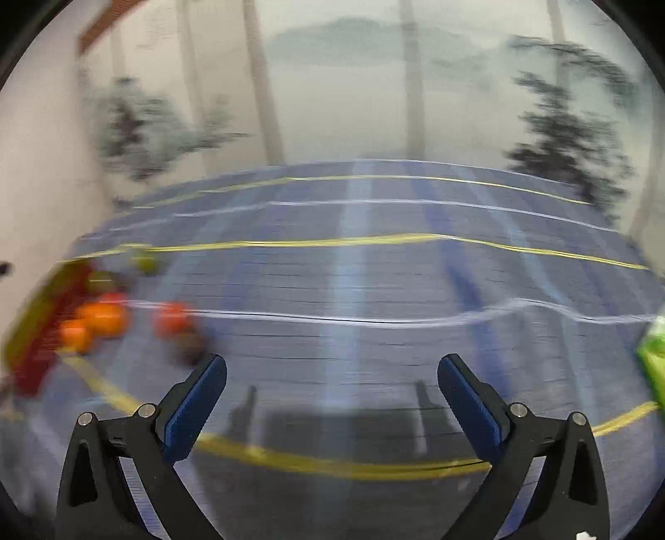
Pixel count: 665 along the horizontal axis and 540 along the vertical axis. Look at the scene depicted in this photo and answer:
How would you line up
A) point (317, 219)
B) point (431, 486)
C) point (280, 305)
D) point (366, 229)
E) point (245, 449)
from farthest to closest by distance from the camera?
1. point (317, 219)
2. point (366, 229)
3. point (280, 305)
4. point (245, 449)
5. point (431, 486)

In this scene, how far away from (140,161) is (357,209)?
5.028 ft

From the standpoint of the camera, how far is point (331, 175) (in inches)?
17.84

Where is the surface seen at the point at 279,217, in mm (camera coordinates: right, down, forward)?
(-70, -91, 338)

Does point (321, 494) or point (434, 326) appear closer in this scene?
point (321, 494)

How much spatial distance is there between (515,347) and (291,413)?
163mm

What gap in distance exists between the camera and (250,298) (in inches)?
8.72

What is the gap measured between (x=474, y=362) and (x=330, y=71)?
2.825ft

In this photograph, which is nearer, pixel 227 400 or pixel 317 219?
pixel 227 400

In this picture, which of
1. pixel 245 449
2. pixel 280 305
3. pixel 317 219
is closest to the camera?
pixel 245 449

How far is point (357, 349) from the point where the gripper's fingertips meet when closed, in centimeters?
4.7

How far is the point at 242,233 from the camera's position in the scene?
1.044 feet

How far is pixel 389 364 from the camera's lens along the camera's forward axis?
0.159m

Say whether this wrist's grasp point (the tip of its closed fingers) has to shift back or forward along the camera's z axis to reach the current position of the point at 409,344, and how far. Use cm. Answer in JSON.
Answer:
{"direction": "forward", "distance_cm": 3.9}

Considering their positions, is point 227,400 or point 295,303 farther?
point 295,303

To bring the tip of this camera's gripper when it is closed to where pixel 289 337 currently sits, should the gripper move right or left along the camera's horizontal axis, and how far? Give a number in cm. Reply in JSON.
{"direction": "left", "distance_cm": 3.2}

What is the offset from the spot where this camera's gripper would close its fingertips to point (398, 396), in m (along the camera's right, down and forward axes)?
(0.041, 0.032, 0.013)

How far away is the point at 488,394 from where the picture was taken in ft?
0.231

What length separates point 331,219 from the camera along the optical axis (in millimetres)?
316

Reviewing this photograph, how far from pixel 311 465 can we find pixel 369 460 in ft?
0.103

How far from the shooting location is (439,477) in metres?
0.099

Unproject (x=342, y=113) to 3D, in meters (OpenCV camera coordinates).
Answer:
(0.038, -0.556, 0.699)

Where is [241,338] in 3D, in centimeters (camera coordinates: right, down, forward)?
(-7.0, 4.3, 18.8)

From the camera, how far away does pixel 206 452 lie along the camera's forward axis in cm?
12.0

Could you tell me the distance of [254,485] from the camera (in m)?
0.105

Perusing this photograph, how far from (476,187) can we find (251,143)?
837 mm

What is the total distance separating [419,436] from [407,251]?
0.587ft
